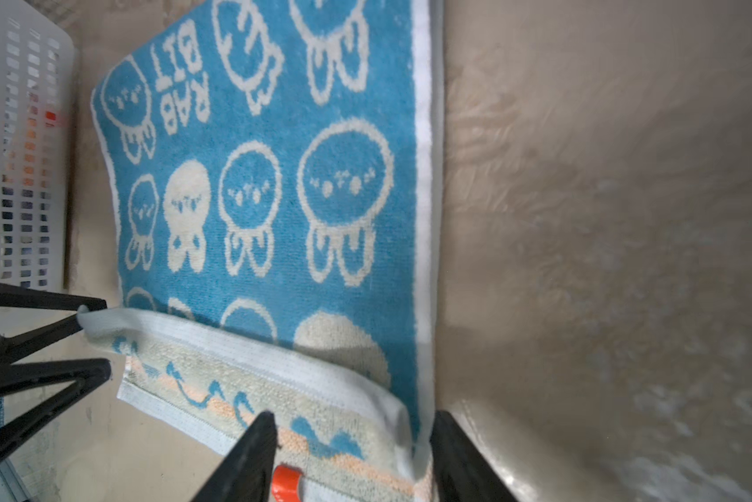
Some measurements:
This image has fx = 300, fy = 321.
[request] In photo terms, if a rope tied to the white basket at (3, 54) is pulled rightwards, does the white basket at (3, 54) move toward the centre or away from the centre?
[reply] toward the centre
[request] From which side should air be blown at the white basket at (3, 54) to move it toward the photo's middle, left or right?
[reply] left
